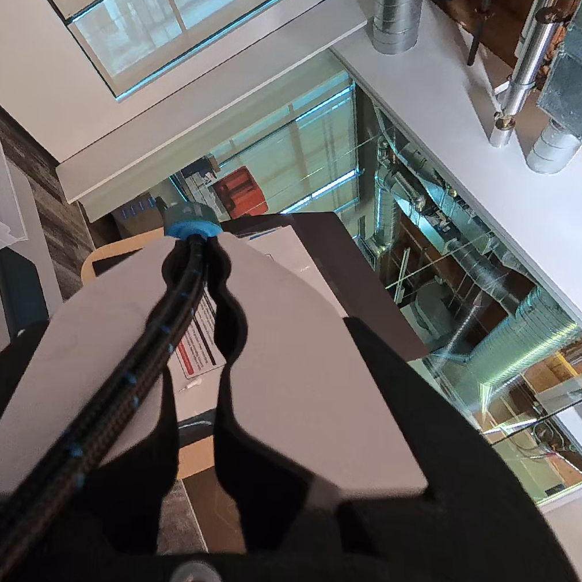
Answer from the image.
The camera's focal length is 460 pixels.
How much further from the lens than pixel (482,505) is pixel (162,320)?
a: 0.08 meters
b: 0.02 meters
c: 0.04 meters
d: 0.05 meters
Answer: b
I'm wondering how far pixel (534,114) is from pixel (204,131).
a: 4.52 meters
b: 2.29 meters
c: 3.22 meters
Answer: b
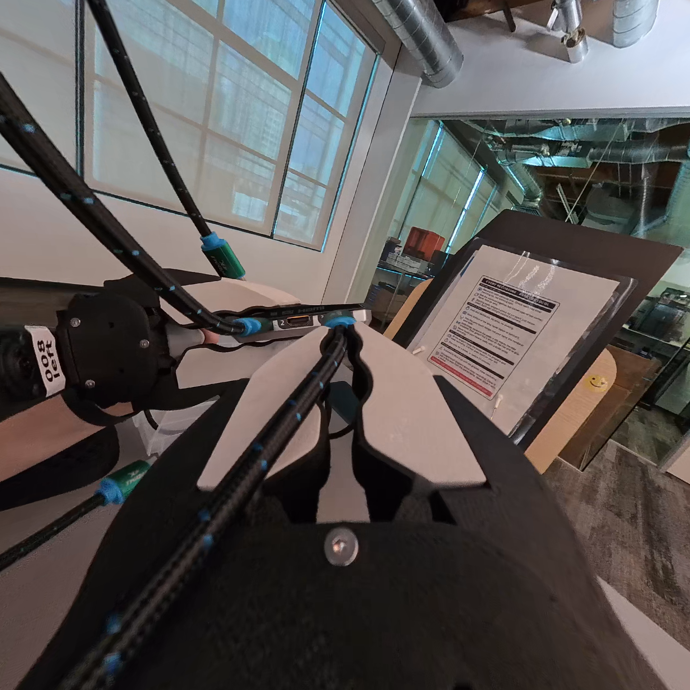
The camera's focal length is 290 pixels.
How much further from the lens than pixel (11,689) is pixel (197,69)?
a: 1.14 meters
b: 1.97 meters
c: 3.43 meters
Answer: b
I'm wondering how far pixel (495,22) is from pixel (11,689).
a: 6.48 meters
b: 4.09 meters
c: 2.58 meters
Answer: b
